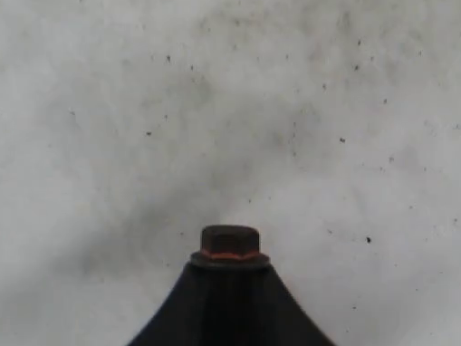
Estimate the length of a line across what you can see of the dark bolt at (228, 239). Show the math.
True span ~ 1.5 cm
Edges: (200, 238), (259, 242)
Span in the image = sqrt((259 - 200)**2 + (242 - 238)**2) = 59 px
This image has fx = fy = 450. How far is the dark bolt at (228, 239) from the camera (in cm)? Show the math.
Depth = focal length * true span / span in the image = 450 * 1.5 / 59 = 11.4 cm
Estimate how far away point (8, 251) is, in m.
0.143
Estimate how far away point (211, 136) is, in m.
0.156
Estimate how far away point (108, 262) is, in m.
0.148
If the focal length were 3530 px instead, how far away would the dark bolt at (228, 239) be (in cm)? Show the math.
Depth = focal length * true span / span in the image = 3530 * 1.5 / 59 = 89.7 cm
